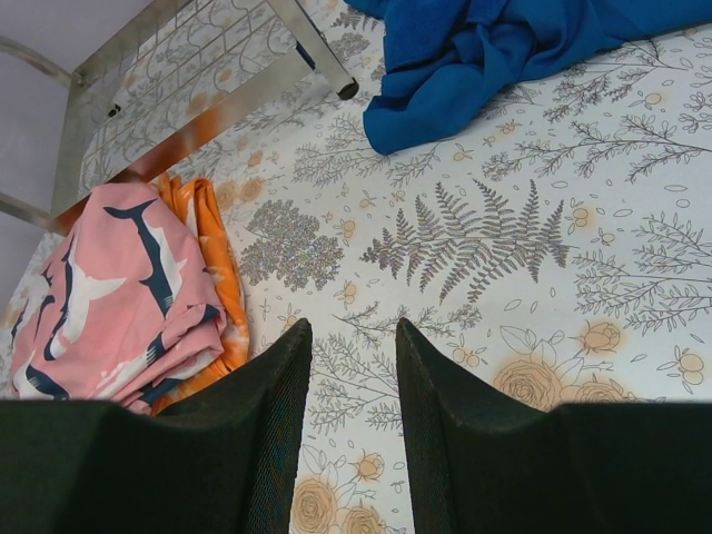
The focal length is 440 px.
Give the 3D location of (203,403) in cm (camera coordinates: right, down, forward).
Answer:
(-2.8, 2.4, 7.9)

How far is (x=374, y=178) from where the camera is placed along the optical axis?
0.388m

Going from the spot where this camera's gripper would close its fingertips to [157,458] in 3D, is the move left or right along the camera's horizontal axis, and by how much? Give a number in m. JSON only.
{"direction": "left", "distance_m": 0.018}

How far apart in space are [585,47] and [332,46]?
272 millimetres

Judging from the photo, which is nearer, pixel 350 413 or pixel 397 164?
pixel 350 413

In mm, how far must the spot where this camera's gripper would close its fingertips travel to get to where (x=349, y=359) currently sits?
195

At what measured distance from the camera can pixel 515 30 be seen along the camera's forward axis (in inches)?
12.97

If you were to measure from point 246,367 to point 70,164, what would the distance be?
59.9cm

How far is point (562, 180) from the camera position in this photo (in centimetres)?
30.4

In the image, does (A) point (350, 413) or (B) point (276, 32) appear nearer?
(A) point (350, 413)

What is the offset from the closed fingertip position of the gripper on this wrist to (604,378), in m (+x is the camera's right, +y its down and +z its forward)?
(0.146, 0.043, 0.103)

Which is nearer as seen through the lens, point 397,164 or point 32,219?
point 397,164

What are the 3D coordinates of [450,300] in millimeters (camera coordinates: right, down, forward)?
(67, 21, 315)

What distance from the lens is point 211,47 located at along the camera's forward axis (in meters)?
0.616

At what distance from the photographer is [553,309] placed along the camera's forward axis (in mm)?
279

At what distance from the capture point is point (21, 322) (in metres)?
0.499

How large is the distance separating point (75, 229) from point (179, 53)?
14.03 inches

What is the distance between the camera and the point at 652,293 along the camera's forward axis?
255 mm

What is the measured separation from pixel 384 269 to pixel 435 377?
0.259 metres

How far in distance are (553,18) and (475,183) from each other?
0.411 feet

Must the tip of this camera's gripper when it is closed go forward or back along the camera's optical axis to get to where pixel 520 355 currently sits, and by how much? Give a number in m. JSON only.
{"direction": "forward", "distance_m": 0.130}

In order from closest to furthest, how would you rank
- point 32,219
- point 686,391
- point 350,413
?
point 686,391, point 350,413, point 32,219

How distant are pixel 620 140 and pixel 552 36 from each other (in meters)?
0.092

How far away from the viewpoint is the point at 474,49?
13.40 inches

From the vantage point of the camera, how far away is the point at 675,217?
0.262 metres

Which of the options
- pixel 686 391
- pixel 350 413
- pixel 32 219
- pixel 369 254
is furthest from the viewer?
pixel 32 219

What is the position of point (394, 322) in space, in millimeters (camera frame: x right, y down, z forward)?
(29, 38, 331)
